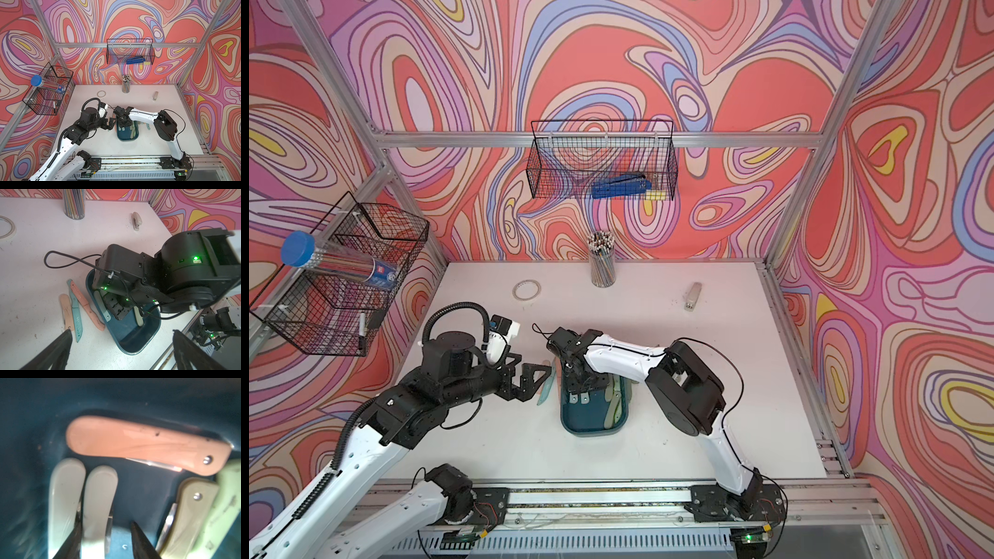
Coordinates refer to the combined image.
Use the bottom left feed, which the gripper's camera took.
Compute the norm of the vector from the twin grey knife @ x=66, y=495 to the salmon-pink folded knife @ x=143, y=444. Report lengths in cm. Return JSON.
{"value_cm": 6.2}
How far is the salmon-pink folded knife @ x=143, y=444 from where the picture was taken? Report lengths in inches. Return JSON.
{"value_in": 2.6}
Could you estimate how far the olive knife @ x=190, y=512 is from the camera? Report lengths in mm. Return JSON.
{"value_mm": 83}
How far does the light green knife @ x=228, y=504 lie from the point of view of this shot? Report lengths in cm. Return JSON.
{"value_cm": 7.5}
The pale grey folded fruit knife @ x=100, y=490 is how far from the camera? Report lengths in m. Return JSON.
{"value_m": 0.077}
